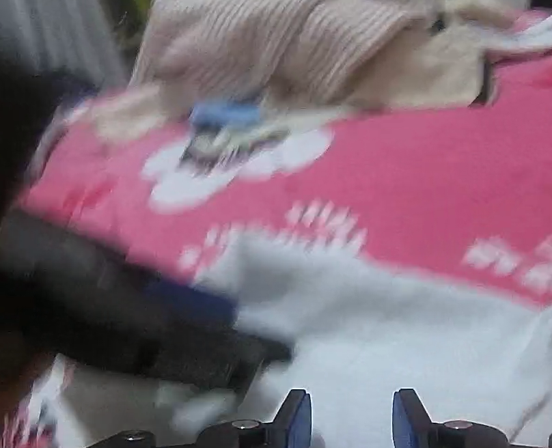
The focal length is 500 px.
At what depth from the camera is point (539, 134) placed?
1.339 feet

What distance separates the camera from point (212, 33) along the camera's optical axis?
56.8 centimetres

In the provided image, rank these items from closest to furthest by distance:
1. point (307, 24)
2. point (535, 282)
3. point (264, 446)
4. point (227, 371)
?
point (264, 446), point (227, 371), point (535, 282), point (307, 24)

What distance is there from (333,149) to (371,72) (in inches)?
4.74

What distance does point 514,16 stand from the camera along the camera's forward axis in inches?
23.99

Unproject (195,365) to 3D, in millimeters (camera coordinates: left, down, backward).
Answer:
(27, 45, -160)

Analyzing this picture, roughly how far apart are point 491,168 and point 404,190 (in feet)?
0.241

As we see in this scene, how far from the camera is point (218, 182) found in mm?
477

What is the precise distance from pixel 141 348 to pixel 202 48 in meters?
0.503

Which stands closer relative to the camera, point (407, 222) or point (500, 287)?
point (500, 287)

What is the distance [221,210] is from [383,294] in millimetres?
212

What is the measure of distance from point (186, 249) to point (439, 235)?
187 mm

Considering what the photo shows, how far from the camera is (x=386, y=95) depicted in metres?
0.536

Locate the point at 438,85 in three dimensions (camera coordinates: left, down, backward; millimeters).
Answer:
(-173, -156, -526)

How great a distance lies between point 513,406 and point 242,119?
0.459 metres

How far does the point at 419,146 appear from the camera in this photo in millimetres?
437

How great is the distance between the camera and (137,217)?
0.464 m

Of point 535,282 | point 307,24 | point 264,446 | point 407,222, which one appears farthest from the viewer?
point 307,24

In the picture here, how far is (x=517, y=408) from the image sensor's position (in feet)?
0.552

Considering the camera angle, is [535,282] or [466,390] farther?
[535,282]

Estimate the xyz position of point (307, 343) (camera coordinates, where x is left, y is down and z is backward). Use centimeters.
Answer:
(-1.5, 5.8, -24.6)

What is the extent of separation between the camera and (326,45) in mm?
529

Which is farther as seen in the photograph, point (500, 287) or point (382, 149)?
point (382, 149)
